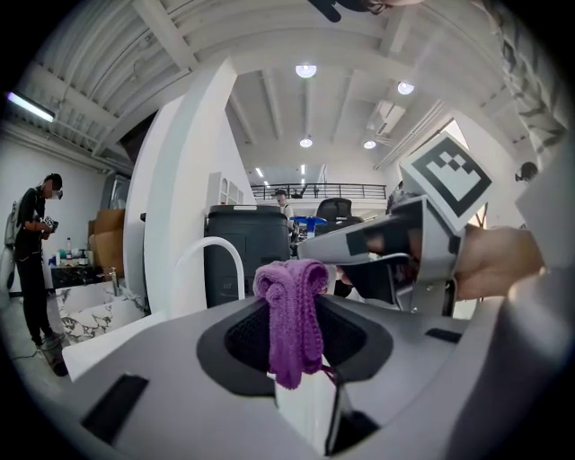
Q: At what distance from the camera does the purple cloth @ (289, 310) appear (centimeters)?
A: 7.8 cm
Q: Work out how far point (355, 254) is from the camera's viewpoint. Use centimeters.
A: 10.6 cm
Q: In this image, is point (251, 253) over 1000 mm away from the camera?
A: no
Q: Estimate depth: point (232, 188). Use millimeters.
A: 2344 mm
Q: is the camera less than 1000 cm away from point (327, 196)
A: yes
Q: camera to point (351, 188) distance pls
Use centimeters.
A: 598.3 cm
